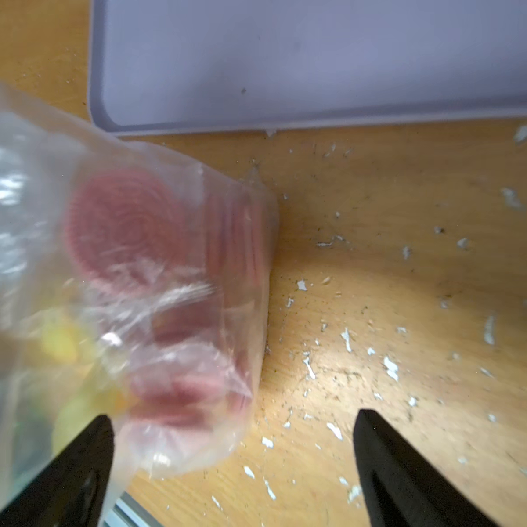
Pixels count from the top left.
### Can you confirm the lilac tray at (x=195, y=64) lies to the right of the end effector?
no

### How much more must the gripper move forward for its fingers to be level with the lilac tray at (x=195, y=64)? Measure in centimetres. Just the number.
18.4

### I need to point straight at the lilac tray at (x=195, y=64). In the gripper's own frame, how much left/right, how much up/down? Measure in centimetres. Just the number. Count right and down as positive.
-2.6, -11.1

